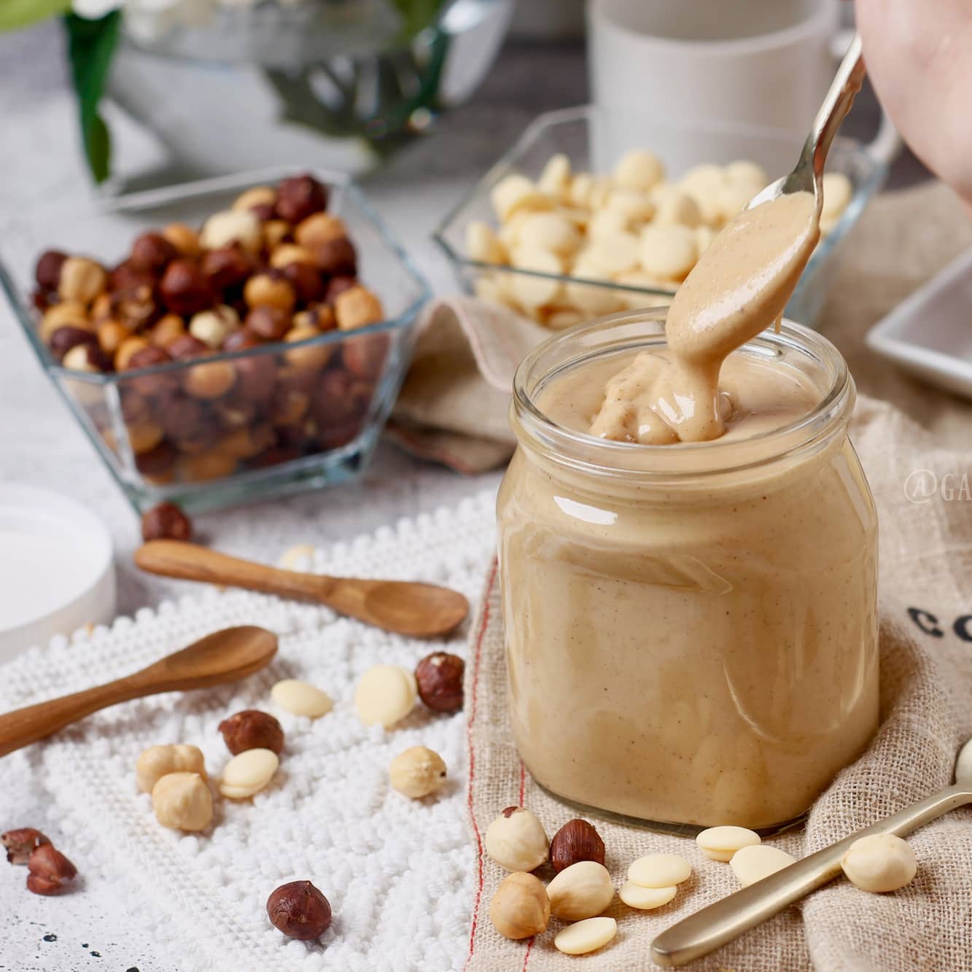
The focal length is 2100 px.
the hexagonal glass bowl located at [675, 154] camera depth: 66.1 centimeters.
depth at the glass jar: 41.1 centimeters.
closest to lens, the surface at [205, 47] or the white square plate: The white square plate.
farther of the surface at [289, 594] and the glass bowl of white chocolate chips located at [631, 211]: The glass bowl of white chocolate chips located at [631, 211].
